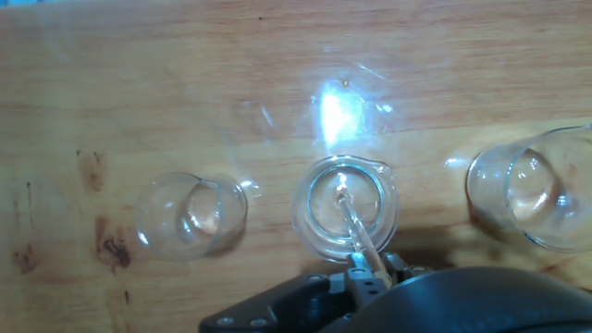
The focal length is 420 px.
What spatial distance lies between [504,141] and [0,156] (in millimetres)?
519

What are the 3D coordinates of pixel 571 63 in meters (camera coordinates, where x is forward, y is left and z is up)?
(0.386, -0.248, 0.097)

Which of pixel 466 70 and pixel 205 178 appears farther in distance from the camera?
pixel 205 178

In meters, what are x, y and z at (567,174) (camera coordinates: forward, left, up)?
(0.387, -0.244, -0.006)

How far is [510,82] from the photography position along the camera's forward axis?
0.393m

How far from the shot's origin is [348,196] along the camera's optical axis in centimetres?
40.1

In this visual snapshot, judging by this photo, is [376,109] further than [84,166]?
No

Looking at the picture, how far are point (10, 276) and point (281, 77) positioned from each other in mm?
362

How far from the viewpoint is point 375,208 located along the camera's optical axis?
1.319 feet

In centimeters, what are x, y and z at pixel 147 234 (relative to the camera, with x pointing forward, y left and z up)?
(43.3, 15.9, -6.8)

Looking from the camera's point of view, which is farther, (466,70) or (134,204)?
(134,204)

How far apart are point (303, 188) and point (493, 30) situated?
0.232m

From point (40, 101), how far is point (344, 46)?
1.070ft

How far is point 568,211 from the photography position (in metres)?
0.386

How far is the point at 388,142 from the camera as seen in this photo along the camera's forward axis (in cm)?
40.5

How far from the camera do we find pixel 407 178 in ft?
1.324

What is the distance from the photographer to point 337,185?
405 mm

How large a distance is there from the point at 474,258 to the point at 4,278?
0.491m

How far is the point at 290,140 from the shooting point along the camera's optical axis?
41.6 centimetres

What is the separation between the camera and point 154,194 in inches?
17.00

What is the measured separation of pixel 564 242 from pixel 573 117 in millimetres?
116
